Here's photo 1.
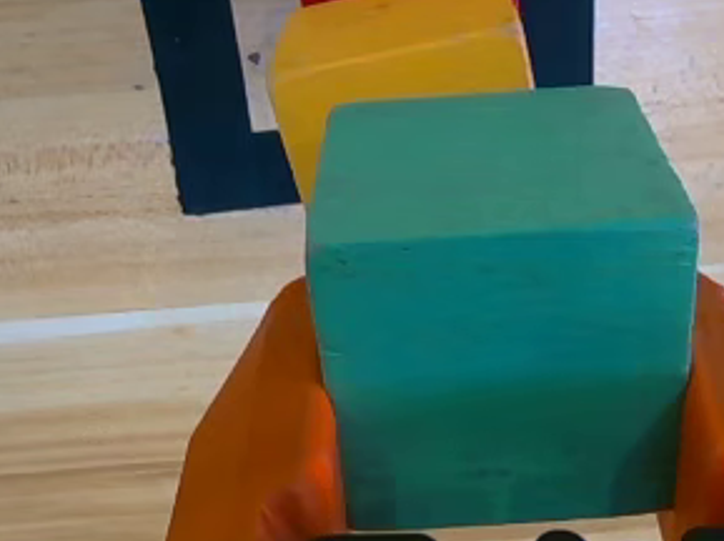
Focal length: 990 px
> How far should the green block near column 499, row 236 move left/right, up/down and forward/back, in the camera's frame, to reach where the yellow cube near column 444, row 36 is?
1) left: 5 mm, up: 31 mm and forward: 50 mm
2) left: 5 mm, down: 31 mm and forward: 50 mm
1)
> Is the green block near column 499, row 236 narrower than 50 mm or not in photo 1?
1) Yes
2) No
1)
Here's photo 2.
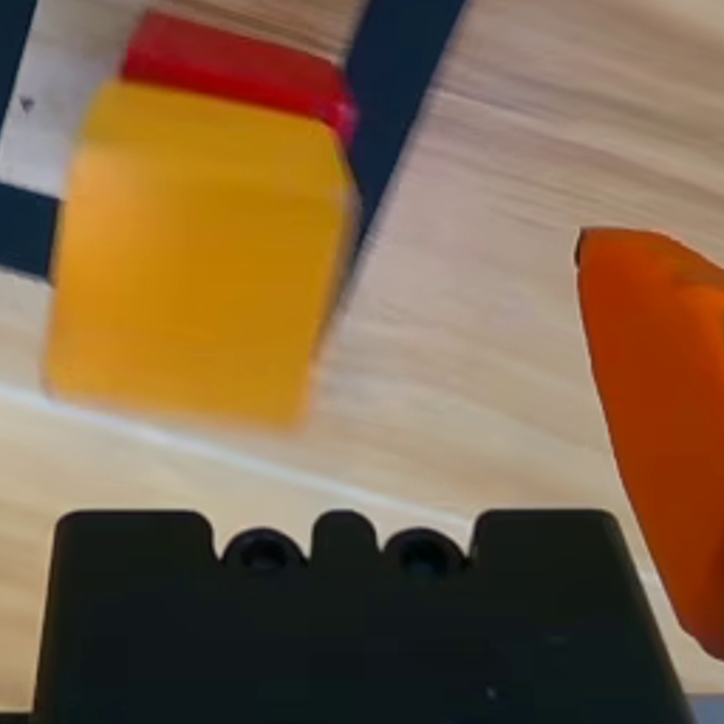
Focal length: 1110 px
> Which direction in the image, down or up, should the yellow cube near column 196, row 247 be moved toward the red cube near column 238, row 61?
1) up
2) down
1)
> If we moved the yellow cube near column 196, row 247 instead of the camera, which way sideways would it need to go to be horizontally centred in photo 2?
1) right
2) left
1)
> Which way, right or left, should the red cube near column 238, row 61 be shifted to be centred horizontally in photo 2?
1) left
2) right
2)
